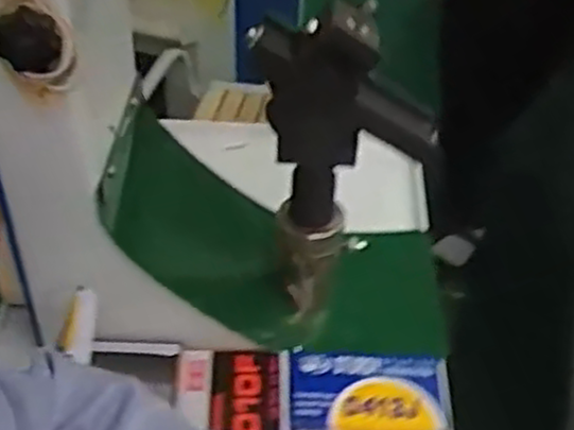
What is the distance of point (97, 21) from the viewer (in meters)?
0.555

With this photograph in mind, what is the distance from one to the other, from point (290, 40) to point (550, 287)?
1.061 m

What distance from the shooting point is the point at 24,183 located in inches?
21.42

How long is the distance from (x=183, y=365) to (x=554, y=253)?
1.026 meters

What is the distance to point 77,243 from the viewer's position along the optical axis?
0.587m

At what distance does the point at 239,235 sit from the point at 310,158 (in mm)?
124

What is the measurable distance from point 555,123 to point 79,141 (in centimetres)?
115.1

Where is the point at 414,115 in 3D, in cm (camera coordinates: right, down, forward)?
(9.3, -7.3, 60.9)

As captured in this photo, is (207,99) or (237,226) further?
(207,99)

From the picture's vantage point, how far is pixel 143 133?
0.666m

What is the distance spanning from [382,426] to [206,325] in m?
0.153

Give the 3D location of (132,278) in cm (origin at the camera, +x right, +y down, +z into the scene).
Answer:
(-11.6, 4.8, 61.0)

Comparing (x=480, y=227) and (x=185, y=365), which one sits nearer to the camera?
(x=185, y=365)

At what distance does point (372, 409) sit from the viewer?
61.1cm

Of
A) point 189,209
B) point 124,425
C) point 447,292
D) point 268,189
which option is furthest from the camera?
point 447,292

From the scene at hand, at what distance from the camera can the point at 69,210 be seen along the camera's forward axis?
565mm

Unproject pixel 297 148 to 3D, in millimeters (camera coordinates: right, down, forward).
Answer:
(8, -49, 601)

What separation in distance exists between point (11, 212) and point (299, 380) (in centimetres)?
24.6

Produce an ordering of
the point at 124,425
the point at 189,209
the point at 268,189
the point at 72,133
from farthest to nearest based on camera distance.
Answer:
the point at 268,189, the point at 189,209, the point at 72,133, the point at 124,425

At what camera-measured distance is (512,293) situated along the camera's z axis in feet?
4.911

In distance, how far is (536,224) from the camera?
1.534 m

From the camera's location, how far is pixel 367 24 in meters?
0.546

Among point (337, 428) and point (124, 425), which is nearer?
point (124, 425)
